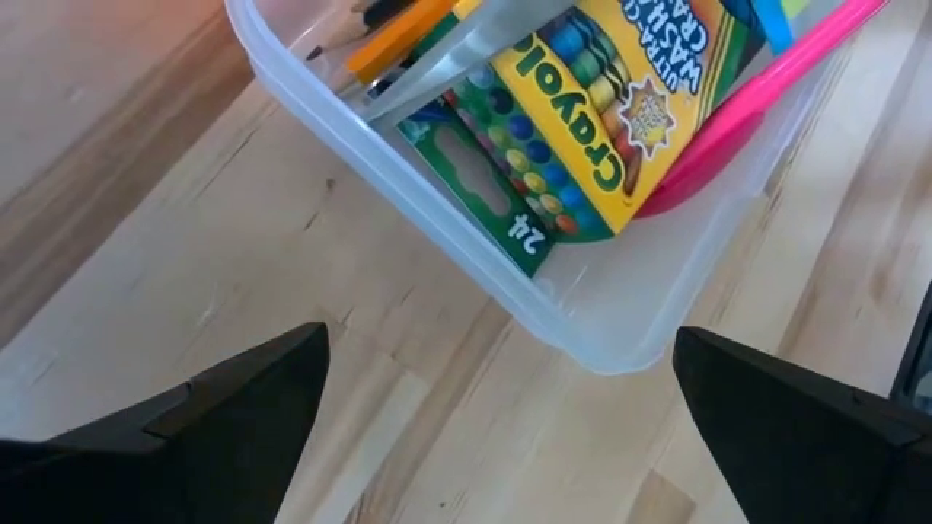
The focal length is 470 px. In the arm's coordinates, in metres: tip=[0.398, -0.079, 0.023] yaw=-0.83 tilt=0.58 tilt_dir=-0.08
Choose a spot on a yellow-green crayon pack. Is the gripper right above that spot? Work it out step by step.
Yellow-green crayon pack: at (587, 106)
Going straight down, the gripper lands at: (451, 333)
Offset right in the image: about 0.023 m
Offset up in the image: about 0.061 m
Image right, in the arm's axes = (cos(yaw), sin(yaw)) = (cos(-0.83), sin(-0.83)) = (0.675, -0.738)
Image up, in the arm's axes = (-sin(yaw), cos(yaw)) = (0.738, 0.675)
Move = offset right * image right + offset up * image up = 0.023 * (0.675, -0.738) + 0.061 * (0.738, 0.675) = (0.061, 0.024) m
New position = tip + move = (0.398, -0.079) + (0.061, 0.024) = (0.459, -0.055) m
Distance to move = sqrt(0.061^2 + 0.024^2) = 0.066 m
Lined up (within 0.02 m)? 0.066 >= 0.02, so no
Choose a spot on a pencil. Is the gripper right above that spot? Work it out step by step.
Pencil: at (360, 22)
Going straight down, the gripper lands at: (451, 333)
Offset right in the image: about -0.031 m
Offset up in the image: about 0.084 m
Image right, in the arm's axes = (cos(yaw), sin(yaw)) = (cos(-0.83), sin(-0.83)) = (0.675, -0.738)
Image up, in the arm's axes = (-sin(yaw), cos(yaw)) = (0.738, 0.675)
Move = offset right * image right + offset up * image up = -0.031 * (0.675, -0.738) + 0.084 * (0.738, 0.675) = (0.041, 0.080) m
New position = tip + move = (0.398, -0.079) + (0.041, 0.080) = (0.439, 0.001) m
Distance to move = sqrt(0.041^2 + 0.080^2) = 0.090 m
Lined up (within 0.02 m)? 0.090 >= 0.02, so no
